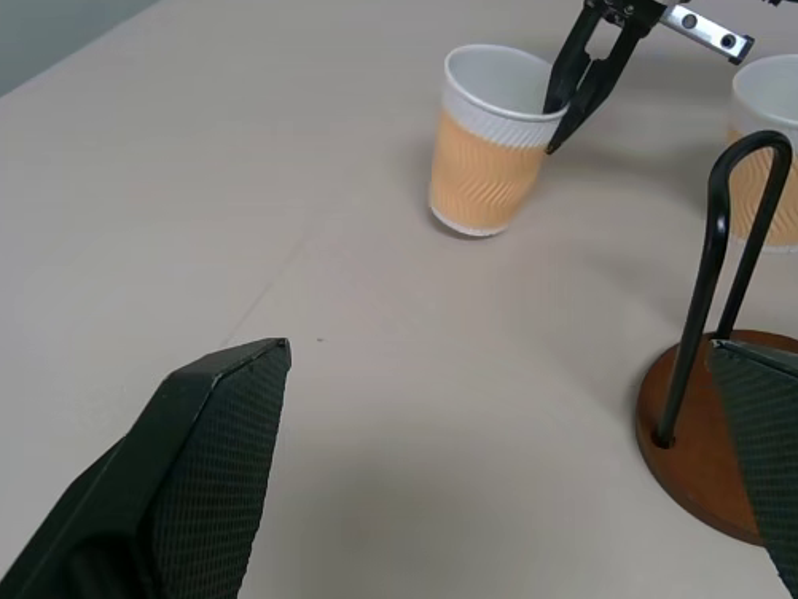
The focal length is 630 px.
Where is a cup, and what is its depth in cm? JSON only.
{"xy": [497, 133], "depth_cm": 31.7}
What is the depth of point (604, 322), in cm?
32.7
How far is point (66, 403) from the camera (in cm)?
32.7
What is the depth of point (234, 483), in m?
0.079
